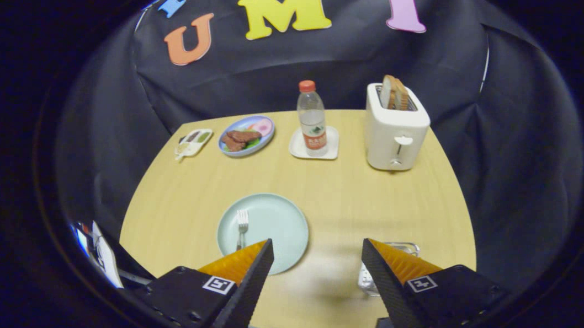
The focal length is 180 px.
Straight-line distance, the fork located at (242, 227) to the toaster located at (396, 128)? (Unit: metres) Around 0.396 metres, point to point.
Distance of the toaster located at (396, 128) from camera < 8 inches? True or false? False
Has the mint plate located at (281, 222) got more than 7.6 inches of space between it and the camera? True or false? True
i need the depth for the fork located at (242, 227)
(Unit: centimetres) 35.8 centimetres.
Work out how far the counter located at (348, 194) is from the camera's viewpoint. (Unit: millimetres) Approximately 375 millimetres.
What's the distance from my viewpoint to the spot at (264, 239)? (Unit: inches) 13.2 inches, roughly.
